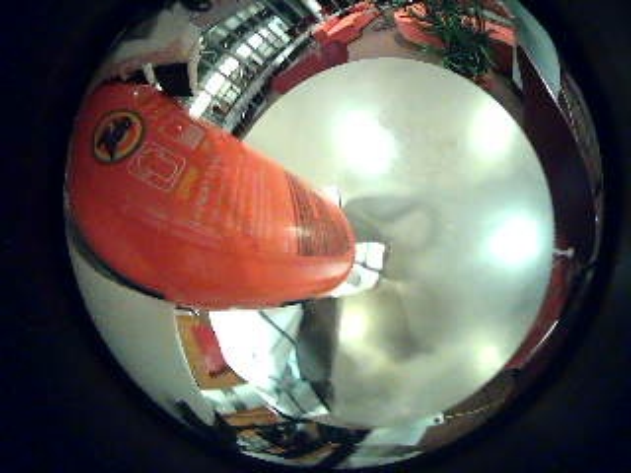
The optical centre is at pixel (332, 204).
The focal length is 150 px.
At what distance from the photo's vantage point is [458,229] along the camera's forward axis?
0.123 metres

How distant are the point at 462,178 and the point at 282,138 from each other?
1.266 feet

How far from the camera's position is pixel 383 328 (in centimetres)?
12.8

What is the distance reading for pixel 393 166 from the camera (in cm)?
18.3

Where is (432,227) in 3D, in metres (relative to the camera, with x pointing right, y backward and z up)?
(0.102, -0.139, -0.032)

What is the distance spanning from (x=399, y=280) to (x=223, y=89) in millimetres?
5716

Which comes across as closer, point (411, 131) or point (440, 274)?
point (440, 274)

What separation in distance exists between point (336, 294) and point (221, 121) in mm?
5639

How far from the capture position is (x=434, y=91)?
0.175 m

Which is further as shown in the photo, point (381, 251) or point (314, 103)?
point (314, 103)

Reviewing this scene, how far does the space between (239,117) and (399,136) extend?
5.532m

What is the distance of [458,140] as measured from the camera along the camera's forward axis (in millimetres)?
143

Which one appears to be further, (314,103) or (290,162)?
(314,103)

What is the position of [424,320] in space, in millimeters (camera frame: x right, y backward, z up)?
(92, -110, -128)

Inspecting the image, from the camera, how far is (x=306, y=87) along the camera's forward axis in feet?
1.357

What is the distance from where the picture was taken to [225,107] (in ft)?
11.185

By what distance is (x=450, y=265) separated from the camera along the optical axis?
117 mm

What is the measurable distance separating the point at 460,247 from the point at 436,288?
0.048 metres

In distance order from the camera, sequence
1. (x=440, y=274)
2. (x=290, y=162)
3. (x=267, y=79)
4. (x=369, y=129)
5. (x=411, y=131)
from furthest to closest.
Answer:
(x=267, y=79)
(x=290, y=162)
(x=369, y=129)
(x=411, y=131)
(x=440, y=274)

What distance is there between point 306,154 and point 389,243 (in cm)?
22.1

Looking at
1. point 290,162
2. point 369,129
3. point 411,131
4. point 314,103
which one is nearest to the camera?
point 411,131

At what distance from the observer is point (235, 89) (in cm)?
333.3

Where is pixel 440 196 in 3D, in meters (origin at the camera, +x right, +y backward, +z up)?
(0.115, -0.143, 0.002)
